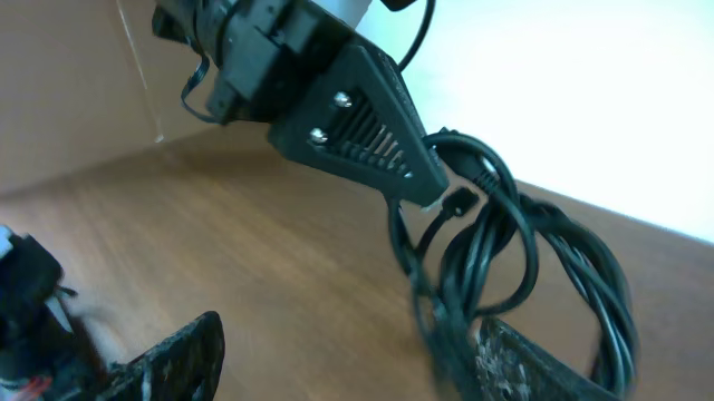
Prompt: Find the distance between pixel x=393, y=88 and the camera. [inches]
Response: Roughly 6 inches.

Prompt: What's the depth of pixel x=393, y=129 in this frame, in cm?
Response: The depth is 16 centimeters.

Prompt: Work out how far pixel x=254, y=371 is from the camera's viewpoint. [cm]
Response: Depth: 41 centimeters.

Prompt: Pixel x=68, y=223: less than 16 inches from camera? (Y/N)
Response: N.

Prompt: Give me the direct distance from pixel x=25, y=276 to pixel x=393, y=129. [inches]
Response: Just about 15 inches.

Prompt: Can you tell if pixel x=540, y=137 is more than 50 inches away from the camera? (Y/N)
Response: N.

